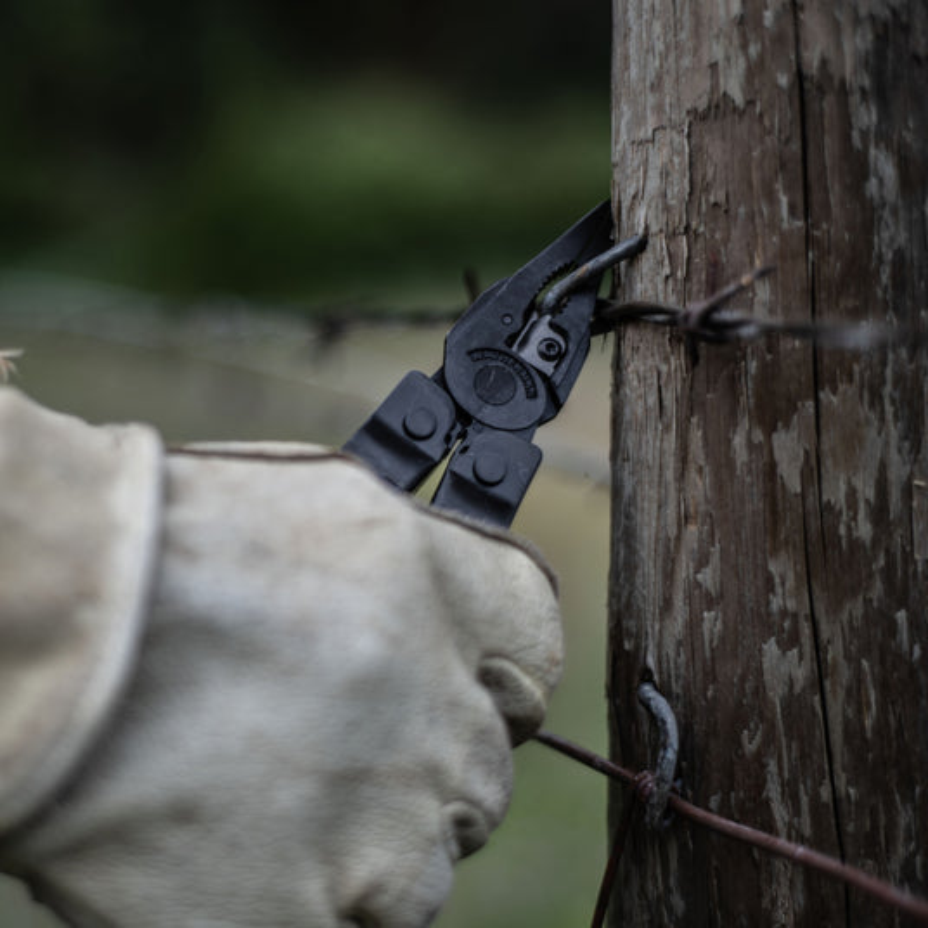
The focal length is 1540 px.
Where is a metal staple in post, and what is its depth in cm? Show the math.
Pixel: (663, 752)
Edges: (651, 683), (660, 823)
Size in the image = √((660 - 651)² + (823 - 683)²) = 140 px
Physical size ≈ 2.6 cm
Depth = focal length × physical size / size in the image = 1540 × 2.6 / 140 = 28.6 cm
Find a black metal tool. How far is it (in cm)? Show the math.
Pixel: (497, 380)
Edges: (414, 487), (608, 206)
Size in the image = √((608 - 414)² + (487 - 206)²) = 341 px
Physical size ≈ 6.4 cm
Depth = focal length × physical size / size in the image = 1540 × 6.4 / 341 = 28.9 cm
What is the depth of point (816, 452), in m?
0.270
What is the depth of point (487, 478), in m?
0.281
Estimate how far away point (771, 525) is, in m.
0.273
